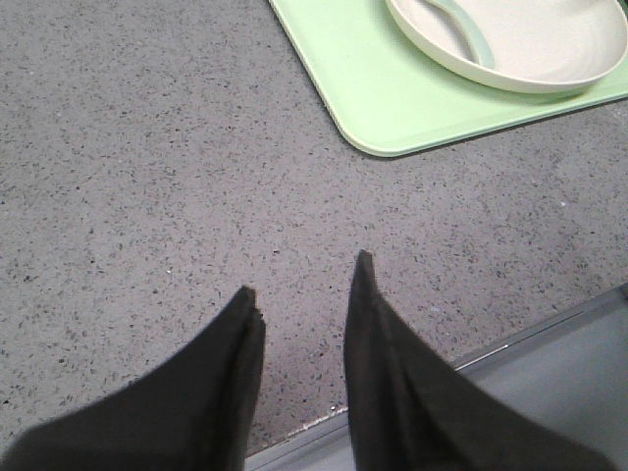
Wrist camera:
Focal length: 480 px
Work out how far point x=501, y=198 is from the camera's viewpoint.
34.2 centimeters

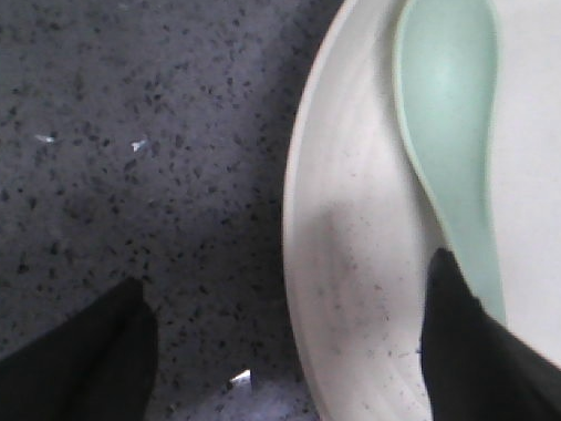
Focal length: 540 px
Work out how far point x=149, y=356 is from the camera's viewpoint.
11.3 centimeters

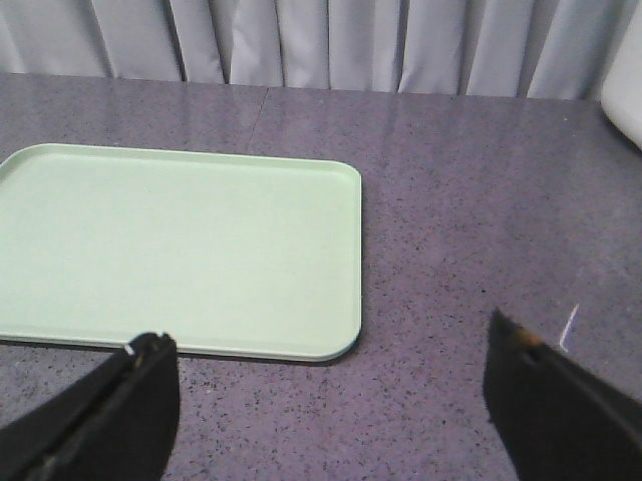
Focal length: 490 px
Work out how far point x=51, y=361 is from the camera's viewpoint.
34.5 centimeters

